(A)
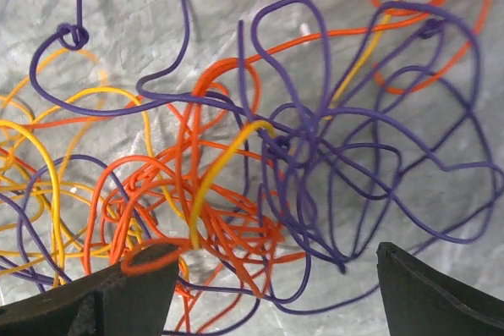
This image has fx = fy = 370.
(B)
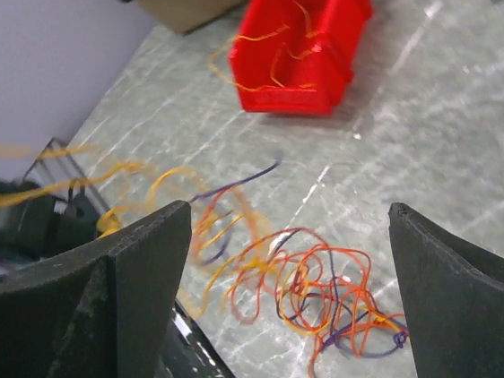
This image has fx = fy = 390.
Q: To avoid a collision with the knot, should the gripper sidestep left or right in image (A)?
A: Right.
